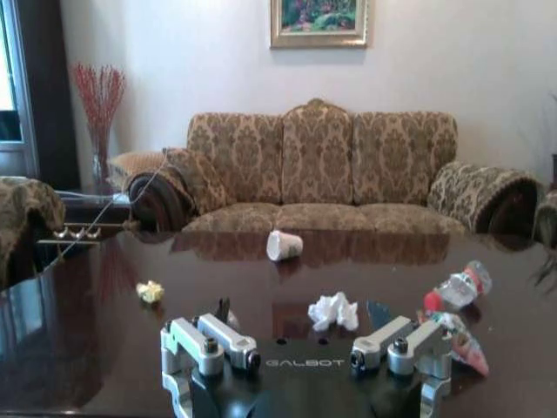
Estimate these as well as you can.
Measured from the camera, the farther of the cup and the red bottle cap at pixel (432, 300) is the cup.
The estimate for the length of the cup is 4.3 inches.
